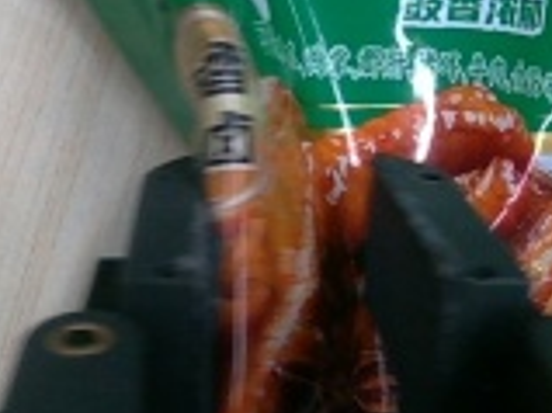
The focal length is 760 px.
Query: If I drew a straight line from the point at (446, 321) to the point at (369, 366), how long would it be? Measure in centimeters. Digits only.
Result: 2.0
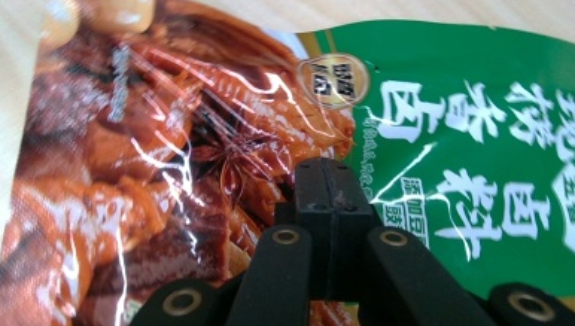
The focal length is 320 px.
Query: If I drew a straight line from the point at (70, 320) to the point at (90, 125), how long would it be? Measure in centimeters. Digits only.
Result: 5.6
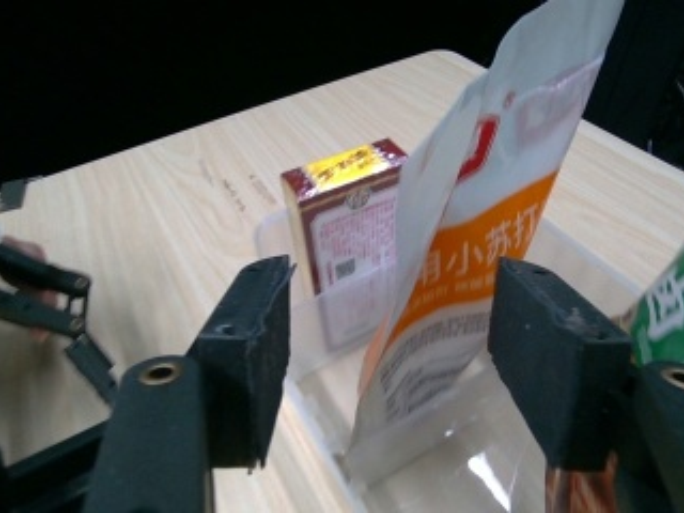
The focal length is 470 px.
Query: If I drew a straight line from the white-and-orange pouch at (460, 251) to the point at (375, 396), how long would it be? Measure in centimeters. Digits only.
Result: 6.2
